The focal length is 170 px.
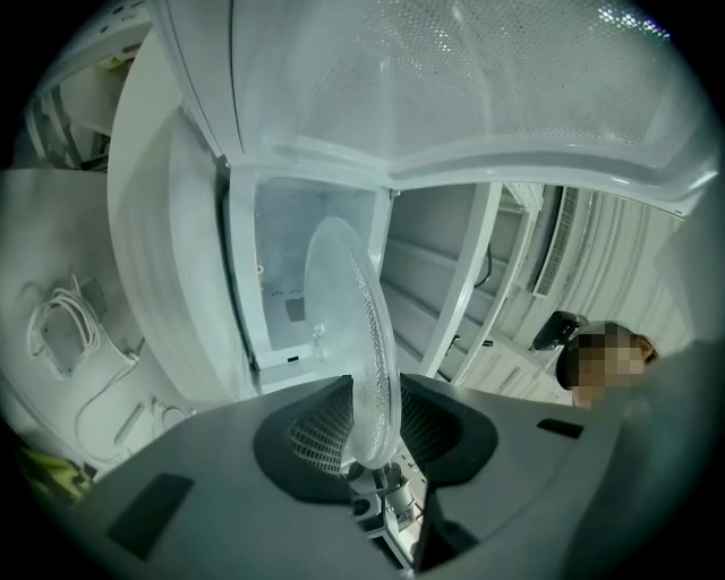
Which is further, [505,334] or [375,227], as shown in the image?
[505,334]

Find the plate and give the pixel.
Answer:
(364, 339)

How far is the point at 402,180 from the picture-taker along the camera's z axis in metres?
0.19

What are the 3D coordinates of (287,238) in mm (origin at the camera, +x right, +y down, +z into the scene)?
(-223, -145, 443)

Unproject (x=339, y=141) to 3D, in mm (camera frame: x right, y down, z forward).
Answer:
(-26, -139, 129)

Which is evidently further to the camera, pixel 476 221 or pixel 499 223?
pixel 499 223

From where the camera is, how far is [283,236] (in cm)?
43.6

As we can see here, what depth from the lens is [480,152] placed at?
0.10 metres

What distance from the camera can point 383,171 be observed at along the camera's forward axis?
18.5cm

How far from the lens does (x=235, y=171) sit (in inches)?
5.61

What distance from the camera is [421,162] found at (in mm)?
145

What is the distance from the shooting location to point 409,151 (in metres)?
0.13

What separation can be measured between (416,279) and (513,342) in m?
1.49

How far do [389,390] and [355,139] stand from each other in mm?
200

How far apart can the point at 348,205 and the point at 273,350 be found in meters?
0.31

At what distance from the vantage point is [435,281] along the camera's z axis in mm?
382

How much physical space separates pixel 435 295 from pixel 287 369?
0.35 meters

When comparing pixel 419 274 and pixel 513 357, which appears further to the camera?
pixel 513 357
